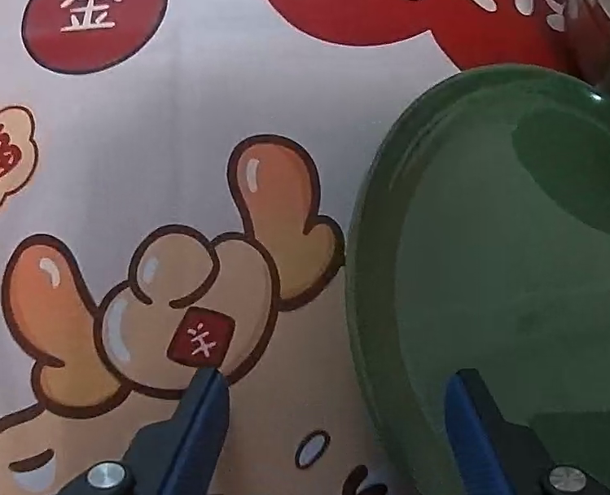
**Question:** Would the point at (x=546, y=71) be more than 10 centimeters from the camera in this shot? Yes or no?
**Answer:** yes

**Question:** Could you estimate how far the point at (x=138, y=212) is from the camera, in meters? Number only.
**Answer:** 0.140

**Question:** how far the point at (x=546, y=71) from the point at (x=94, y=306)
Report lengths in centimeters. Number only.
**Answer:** 17.4

